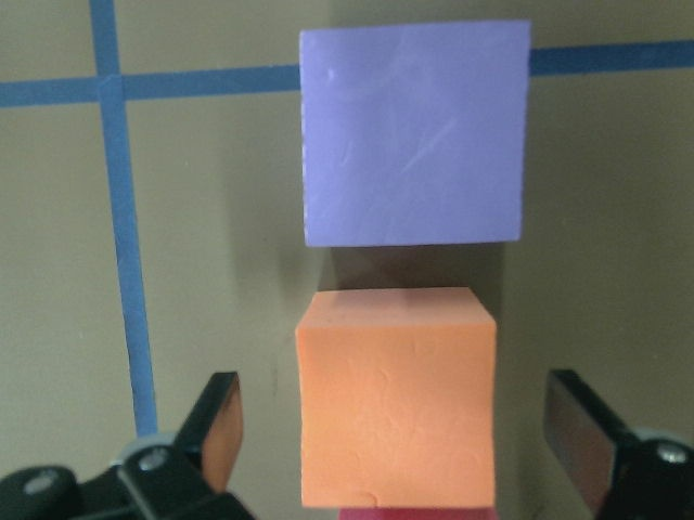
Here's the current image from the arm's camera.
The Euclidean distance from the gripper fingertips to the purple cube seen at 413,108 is 8.2 centimetres.
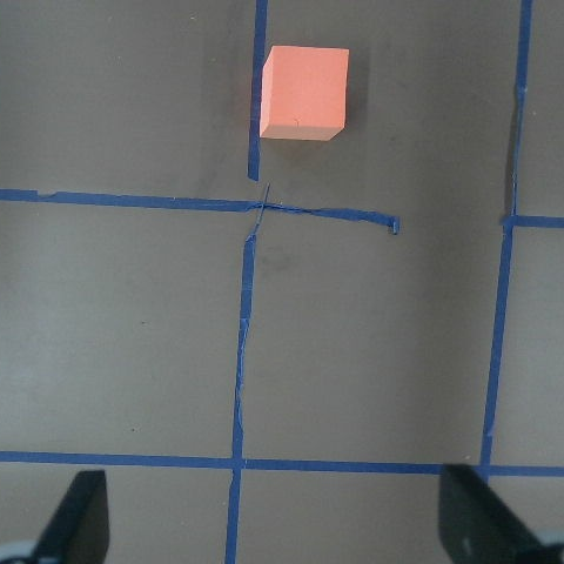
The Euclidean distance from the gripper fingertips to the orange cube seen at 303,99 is 33.6 centimetres.
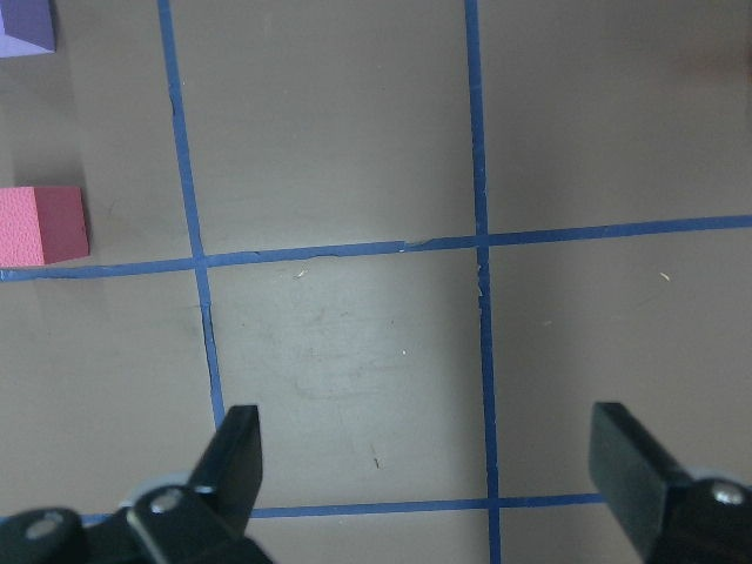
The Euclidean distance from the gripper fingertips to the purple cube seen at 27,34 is 44.0 centimetres.
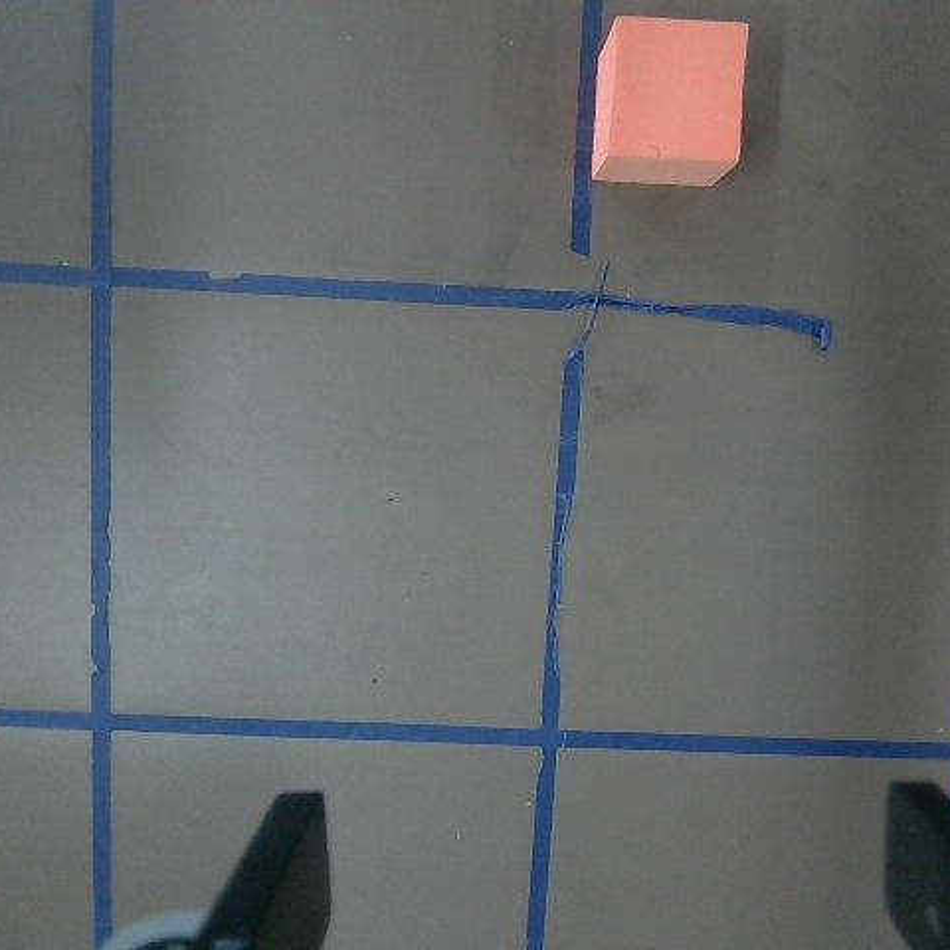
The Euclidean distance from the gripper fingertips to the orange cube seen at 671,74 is 34.9 centimetres.
